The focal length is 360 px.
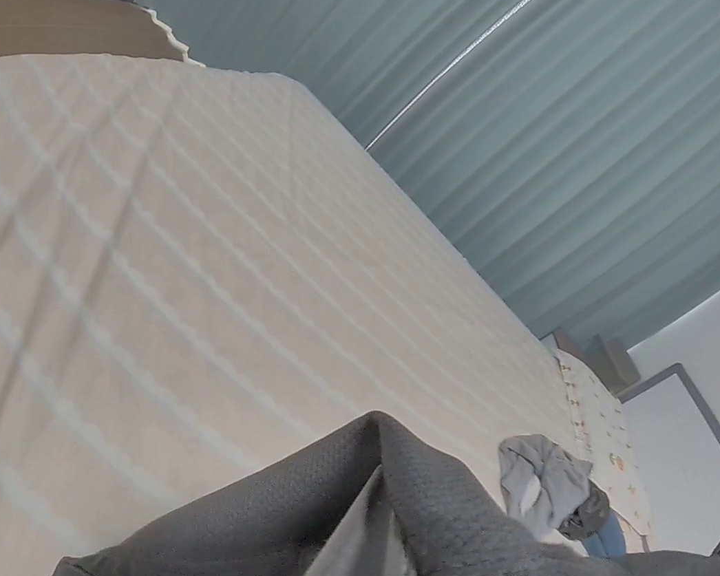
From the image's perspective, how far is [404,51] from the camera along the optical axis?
4.293ft

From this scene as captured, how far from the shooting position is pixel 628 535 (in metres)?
0.819

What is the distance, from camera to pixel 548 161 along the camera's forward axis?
1327 millimetres

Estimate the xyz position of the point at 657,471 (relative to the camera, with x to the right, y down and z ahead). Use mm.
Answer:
(1109, 722, 978)

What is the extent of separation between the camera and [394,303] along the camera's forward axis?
73.7cm

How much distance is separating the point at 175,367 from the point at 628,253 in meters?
1.787

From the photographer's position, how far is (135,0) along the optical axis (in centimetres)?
151.3

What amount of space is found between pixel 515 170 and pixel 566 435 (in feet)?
3.531

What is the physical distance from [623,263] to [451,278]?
1.022 m

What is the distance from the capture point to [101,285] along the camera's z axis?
0.338m

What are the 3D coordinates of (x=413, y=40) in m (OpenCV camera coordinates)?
(0.191, -1.023, 1.277)

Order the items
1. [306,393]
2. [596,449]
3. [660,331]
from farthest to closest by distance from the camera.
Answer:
[660,331]
[596,449]
[306,393]

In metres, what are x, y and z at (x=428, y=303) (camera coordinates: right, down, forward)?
(0.164, 0.037, 0.846)

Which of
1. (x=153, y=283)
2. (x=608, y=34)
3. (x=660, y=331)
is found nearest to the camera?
(x=153, y=283)

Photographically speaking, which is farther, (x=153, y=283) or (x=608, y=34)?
(x=608, y=34)

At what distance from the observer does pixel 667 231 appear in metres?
1.267

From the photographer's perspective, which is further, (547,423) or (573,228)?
(573,228)

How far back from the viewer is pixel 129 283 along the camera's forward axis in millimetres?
364

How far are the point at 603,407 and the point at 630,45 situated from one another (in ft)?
4.831

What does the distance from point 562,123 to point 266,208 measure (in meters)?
1.291

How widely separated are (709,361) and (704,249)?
558 millimetres

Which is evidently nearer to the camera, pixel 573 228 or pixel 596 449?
pixel 596 449

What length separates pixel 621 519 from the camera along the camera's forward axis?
0.844 metres
